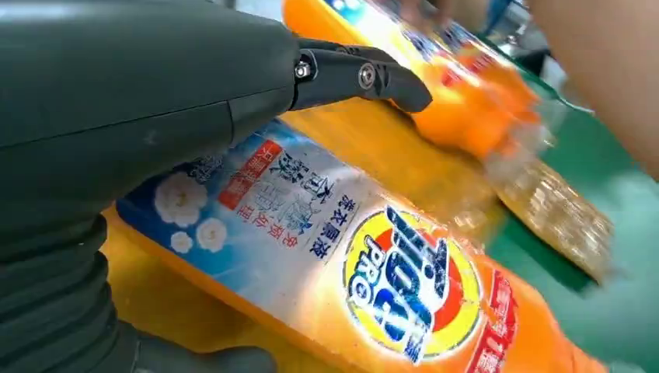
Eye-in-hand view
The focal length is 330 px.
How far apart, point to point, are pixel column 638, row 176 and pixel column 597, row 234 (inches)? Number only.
5.4

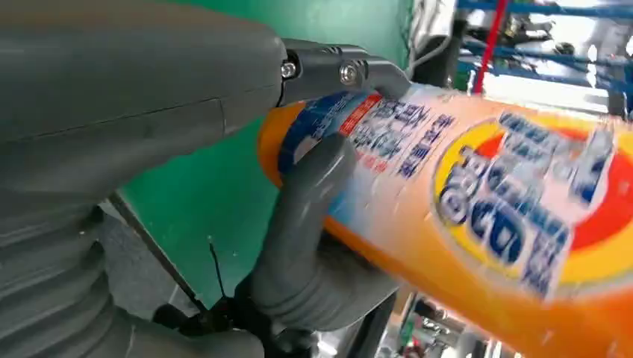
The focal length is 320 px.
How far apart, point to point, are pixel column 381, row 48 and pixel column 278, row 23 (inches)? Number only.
13.5

